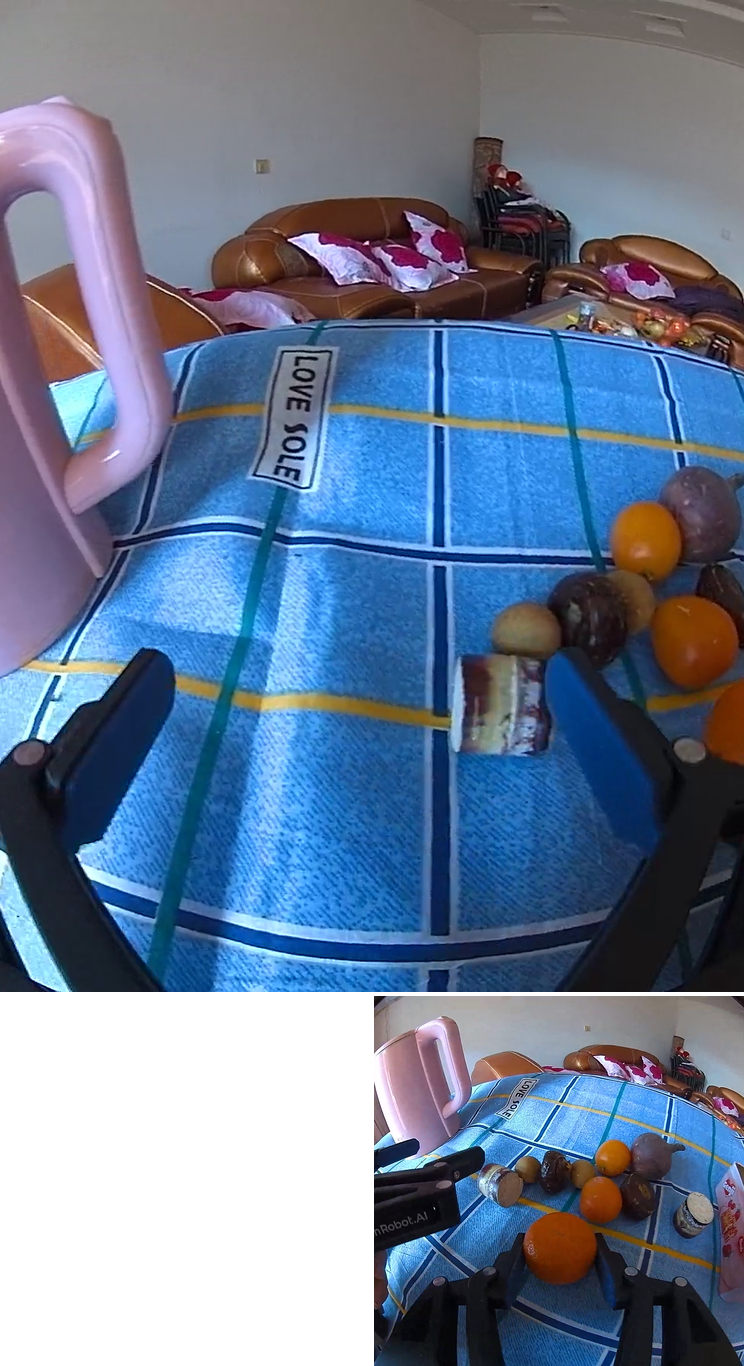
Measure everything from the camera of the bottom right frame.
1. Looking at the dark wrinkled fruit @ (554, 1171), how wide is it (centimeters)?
Roughly 2.6 cm.
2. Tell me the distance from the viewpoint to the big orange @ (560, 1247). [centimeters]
Roughly 9.1 cm.
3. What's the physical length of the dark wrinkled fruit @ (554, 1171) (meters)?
Roughly 0.037 m.
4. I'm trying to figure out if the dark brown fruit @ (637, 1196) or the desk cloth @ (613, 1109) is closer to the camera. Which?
The dark brown fruit.
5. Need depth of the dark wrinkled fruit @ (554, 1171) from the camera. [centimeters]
Roughly 14.3 cm.
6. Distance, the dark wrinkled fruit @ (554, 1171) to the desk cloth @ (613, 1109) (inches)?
Roughly 5.6 in.
